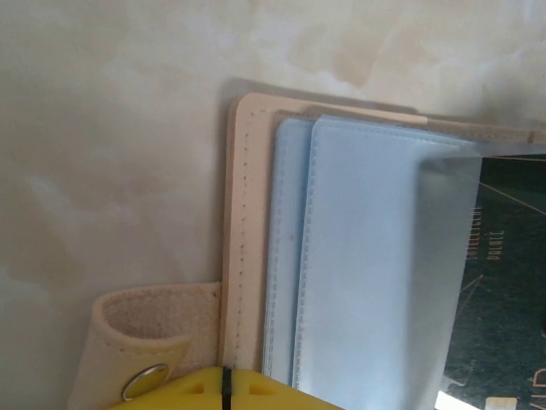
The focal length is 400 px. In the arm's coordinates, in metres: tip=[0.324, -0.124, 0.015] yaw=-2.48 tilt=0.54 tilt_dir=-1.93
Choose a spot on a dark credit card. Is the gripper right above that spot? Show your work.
Dark credit card: at (507, 291)
Where the gripper would land: (220, 381)
Error right in the image ≈ 0.076 m
Error up in the image ≈ 0.019 m
Image right, in the arm's axes = (cos(yaw), sin(yaw)) = (cos(-2.48), sin(-2.48)) = (-0.789, -0.614)
Image up, in the arm's axes = (-sin(yaw), cos(yaw)) = (0.614, -0.789)
Move = error right × image right + error up × image up = 0.076 × (-0.789, -0.614) + 0.019 × (0.614, -0.789) = (-0.048, -0.062) m
Goal = tip + move = (0.324, -0.124) + (-0.048, -0.062) = (0.276, -0.186) m
Distance to move = √((-0.048)² + (-0.062)²) = 0.078 m
Lined up (within 0.02 m)? 0.078 ≥ 0.02, so no
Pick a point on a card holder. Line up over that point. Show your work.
Card holder: at (244, 231)
Where the gripper would land: (220, 381)
Error right in the image ≈ 0.004 m
Error up in the image ≈ 0.038 m
Image right, in the arm's axes = (cos(yaw), sin(yaw)) = (cos(-2.48), sin(-2.48)) = (-0.789, -0.614)
Image up, in the arm's axes = (-sin(yaw), cos(yaw)) = (0.614, -0.789)
Move = error right × image right + error up × image up = 0.004 × (-0.789, -0.614) + 0.038 × (0.614, -0.789) = (0.020, -0.032) m
Goal = tip + move = (0.324, -0.124) + (0.020, -0.032) = (0.344, -0.156) m
Distance to move = √(0.020² + (-0.032)²) = 0.038 m
Already lined up (within 0.02 m)? 0.038 ≥ 0.02, so no
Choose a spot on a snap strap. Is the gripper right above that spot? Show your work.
Snap strap: at (146, 347)
Where the gripper would land: (220, 381)
Error right in the image ≈ -0.021 m
Error up in the image ≈ 0.017 m
Image right, in the arm's axes = (cos(yaw), sin(yaw)) = (cos(-2.48), sin(-2.48)) = (-0.789, -0.614)
Image up, in the arm's axes = (-sin(yaw), cos(yaw)) = (0.614, -0.789)
Move = error right × image right + error up × image up = -0.021 × (-0.789, -0.614) + 0.017 × (0.614, -0.789) = (0.027, -0.001) m
Goal = tip + move = (0.324, -0.124) + (0.027, -0.001) = (0.351, -0.125) m
Distance to move = √(0.027² + (-0.001)²) = 0.027 m
Lined up (within 0.02 m)? 0.027 ≥ 0.02, so no
